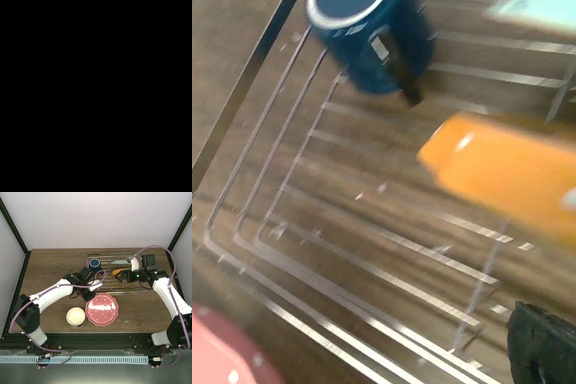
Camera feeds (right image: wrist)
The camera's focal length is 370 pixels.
To face the orange plate at (530, 186) head-on, the hand should translate 0.06 m to the right and 0.02 m up.
The camera is separated from the orange plate at (530, 186) by 0.11 m.
Along the gripper's pointing direction, the mug at (369, 26) lies ahead of the fingertips by 0.21 m.
Aiming the tool tip at the mug at (369, 26) without moving forward requires 0.02 m to the right and 0.07 m up.
Pointing the fingers straight at the pink plate at (209, 373) calls for a shift of 0.08 m to the left and 0.14 m down.
